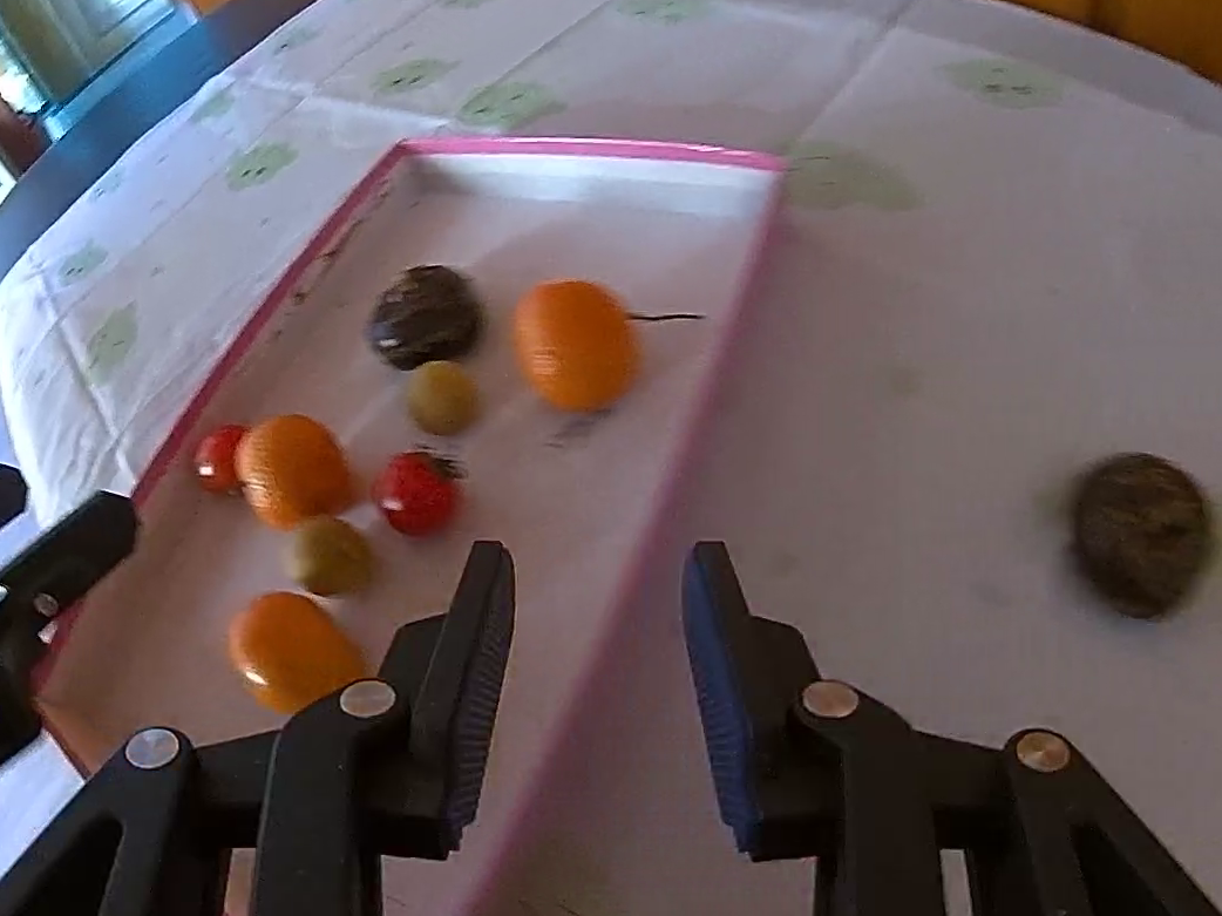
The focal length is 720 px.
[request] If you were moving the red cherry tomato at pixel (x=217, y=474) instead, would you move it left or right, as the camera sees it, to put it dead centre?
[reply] right
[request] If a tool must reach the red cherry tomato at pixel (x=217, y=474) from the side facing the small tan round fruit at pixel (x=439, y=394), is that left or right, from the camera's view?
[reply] right
